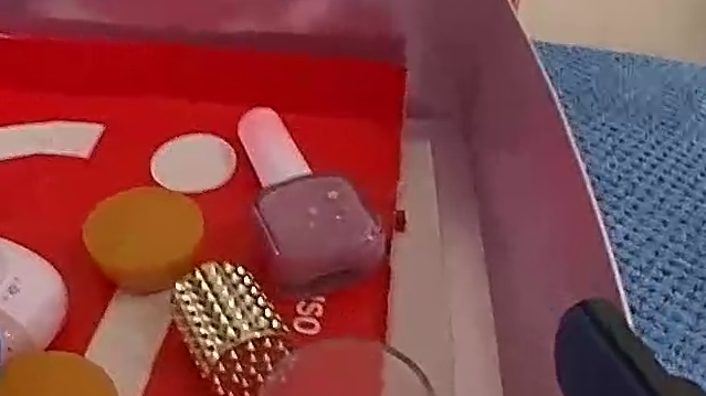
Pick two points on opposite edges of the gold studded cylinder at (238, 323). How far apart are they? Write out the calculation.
Real span ≈ 2.5 cm
Endpoints: (191, 355), (272, 301)
Span in pixels = √((272 - 191)² + (355 - 301)²) = 97 px
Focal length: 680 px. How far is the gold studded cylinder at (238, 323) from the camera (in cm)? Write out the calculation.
Distance = focal length · real span / span in pixels = 680 · 2.5 / 97 = 17.5 cm
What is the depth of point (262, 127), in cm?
24.5
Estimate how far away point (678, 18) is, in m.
1.316
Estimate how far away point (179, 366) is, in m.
0.179
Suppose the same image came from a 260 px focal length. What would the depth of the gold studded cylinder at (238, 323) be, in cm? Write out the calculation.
Distance = focal length · real span / span in pixels = 260 · 2.5 / 97 = 6.7 cm
